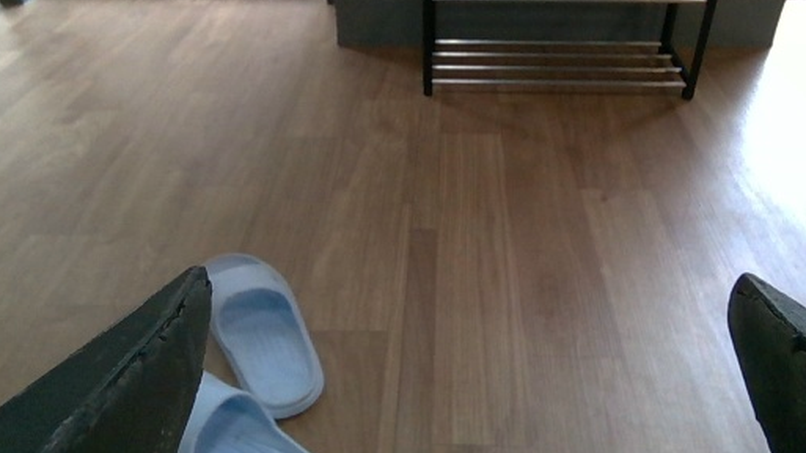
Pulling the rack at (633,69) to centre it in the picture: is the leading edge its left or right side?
left
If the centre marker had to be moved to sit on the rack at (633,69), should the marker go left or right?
right
